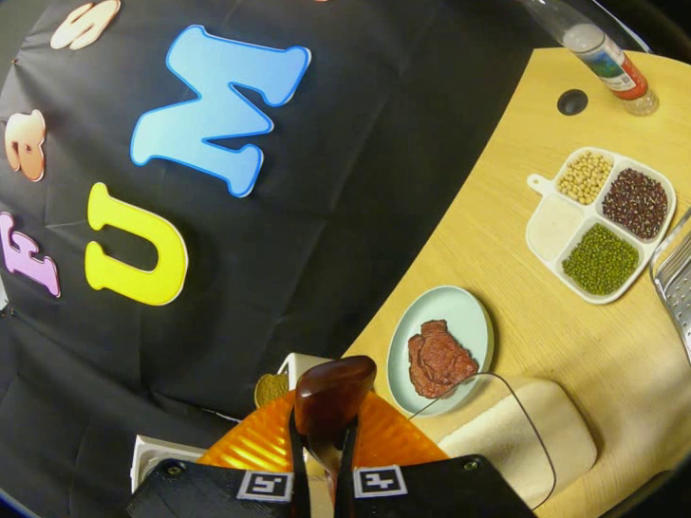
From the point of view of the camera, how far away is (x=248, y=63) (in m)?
0.426

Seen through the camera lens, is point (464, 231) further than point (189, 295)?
No

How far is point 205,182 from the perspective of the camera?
538 millimetres

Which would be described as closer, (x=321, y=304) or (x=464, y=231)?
(x=464, y=231)

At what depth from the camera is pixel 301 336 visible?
731 mm

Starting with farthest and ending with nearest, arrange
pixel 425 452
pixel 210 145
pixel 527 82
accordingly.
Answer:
1. pixel 210 145
2. pixel 527 82
3. pixel 425 452

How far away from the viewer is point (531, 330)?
0.285 metres

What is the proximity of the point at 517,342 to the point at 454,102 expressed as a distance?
465mm

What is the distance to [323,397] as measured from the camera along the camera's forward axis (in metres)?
0.086

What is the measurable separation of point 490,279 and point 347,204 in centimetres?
31.1

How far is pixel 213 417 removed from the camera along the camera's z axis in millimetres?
827

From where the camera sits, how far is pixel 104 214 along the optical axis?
0.543 metres

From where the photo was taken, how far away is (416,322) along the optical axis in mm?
471

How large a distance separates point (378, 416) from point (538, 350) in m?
0.258

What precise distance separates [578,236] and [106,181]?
2.752 feet

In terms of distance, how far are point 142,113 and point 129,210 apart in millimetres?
246

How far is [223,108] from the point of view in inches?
18.40

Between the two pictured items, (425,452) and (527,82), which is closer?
(425,452)

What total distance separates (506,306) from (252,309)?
0.548m

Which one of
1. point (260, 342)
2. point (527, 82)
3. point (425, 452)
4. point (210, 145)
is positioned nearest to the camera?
point (425, 452)

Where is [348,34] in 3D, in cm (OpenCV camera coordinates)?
(1.8, -45.4, 40.5)

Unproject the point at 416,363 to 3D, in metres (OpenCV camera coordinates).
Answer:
(0.109, 0.178, 0.428)

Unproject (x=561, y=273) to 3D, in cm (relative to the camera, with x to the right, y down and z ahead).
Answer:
(22.9, 1.8, 26.4)
